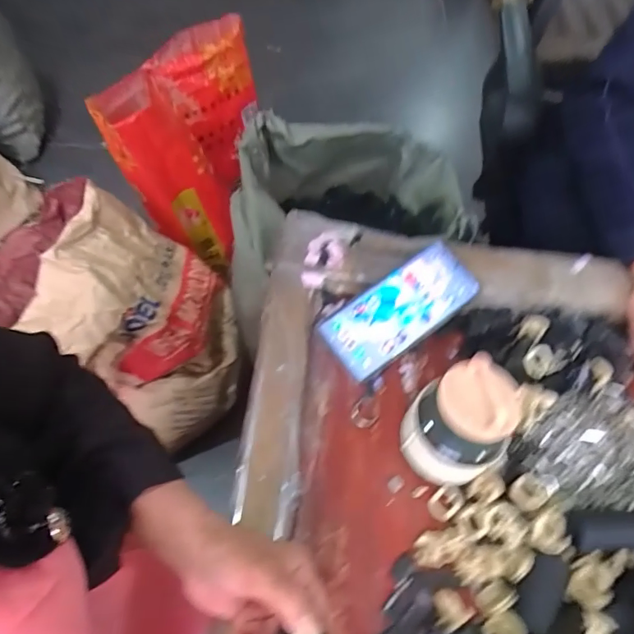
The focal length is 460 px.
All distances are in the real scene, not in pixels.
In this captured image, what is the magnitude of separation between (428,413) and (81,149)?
181.2 cm

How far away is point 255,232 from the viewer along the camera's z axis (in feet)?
2.513

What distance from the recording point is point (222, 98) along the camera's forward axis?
979 millimetres

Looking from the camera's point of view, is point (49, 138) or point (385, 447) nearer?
point (385, 447)

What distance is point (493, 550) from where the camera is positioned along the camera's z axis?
0.373 meters

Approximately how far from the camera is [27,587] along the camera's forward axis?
206mm

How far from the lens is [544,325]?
46.7 cm

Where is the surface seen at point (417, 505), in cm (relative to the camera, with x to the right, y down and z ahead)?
(8.6, 16.2, 39.6)

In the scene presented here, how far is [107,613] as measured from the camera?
32.3 centimetres

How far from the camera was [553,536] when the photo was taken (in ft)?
1.190

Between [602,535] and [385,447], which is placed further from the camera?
[385,447]

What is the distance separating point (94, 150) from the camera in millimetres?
1760

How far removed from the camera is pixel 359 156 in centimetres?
90.2

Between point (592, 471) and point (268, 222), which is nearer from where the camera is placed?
point (592, 471)

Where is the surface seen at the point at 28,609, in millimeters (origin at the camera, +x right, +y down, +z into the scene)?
(-124, 126, 200)

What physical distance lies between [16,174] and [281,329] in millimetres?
1407

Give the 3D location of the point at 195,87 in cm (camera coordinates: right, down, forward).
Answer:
(-23.3, -44.1, 89.6)

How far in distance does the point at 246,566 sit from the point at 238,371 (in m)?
0.765

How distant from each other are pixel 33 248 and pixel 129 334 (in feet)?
0.973

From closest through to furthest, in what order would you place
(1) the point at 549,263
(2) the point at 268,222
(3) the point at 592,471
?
(3) the point at 592,471, (1) the point at 549,263, (2) the point at 268,222

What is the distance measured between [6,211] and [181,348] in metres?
0.852

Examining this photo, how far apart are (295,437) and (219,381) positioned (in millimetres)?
572

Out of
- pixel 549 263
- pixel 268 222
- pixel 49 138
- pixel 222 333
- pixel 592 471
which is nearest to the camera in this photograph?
pixel 592 471
